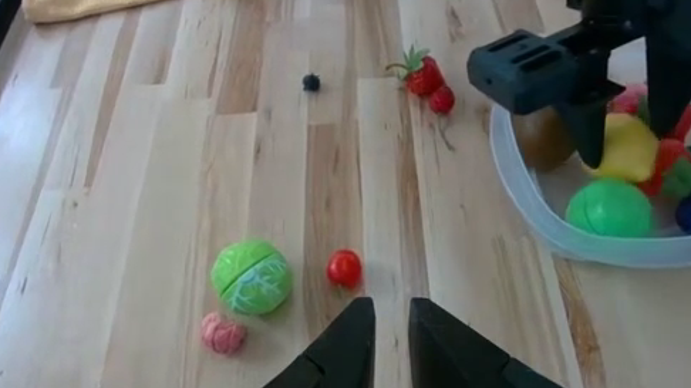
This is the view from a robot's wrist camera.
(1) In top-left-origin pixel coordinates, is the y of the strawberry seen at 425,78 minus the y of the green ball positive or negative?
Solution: negative
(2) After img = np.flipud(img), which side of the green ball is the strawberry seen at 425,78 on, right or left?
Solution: right
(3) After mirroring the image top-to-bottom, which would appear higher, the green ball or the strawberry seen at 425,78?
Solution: the green ball
